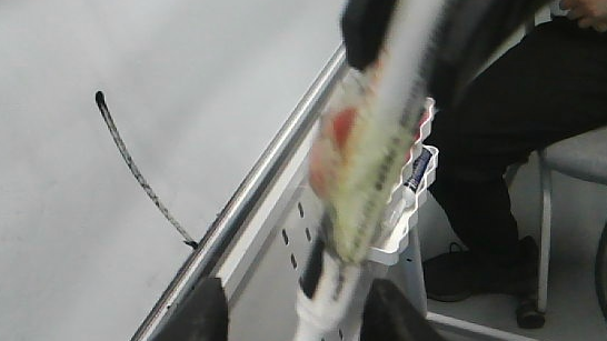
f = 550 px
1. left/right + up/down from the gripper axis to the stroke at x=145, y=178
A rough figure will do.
left: 9 cm, then down: 6 cm
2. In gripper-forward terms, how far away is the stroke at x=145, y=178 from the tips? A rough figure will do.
approx. 23 cm
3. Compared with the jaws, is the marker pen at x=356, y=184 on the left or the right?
right
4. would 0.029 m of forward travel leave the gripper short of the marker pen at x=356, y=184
no
